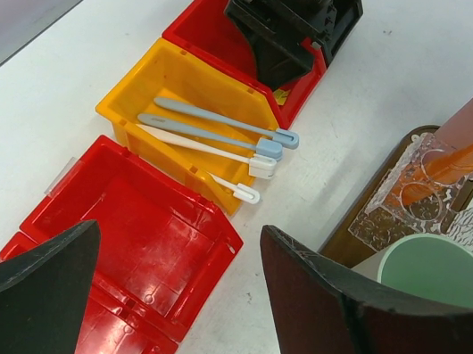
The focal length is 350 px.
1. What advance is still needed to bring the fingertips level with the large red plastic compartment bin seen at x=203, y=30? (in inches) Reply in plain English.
The axial distance from the jaws to the large red plastic compartment bin seen at x=203, y=30 is 15.1 in.
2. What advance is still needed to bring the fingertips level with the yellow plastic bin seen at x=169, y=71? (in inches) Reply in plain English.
The axial distance from the jaws to the yellow plastic bin seen at x=169, y=71 is 12.0 in.
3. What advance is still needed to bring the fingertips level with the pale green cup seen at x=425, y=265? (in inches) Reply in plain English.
The axial distance from the jaws to the pale green cup seen at x=425, y=265 is 2.1 in.
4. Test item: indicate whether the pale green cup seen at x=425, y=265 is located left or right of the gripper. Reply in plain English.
With respect to the fingers, the pale green cup seen at x=425, y=265 is located on the right.
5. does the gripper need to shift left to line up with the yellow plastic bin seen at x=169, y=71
Yes
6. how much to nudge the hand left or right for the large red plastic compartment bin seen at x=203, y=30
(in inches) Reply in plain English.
In the left-right direction, the large red plastic compartment bin seen at x=203, y=30 is displaced from the claw by 0.7 in right.
